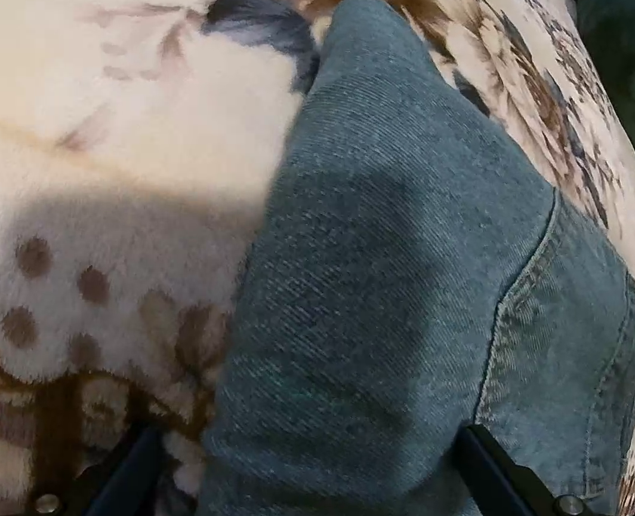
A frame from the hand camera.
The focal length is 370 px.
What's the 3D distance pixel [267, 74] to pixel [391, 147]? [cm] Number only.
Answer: 5.6
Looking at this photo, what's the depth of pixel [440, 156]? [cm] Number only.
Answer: 10.7
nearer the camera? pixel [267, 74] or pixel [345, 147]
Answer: pixel [345, 147]
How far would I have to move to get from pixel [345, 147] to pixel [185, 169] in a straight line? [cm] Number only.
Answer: 4.5
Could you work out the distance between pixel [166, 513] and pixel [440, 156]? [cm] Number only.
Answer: 13.2
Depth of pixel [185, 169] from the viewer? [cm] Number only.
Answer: 9.9
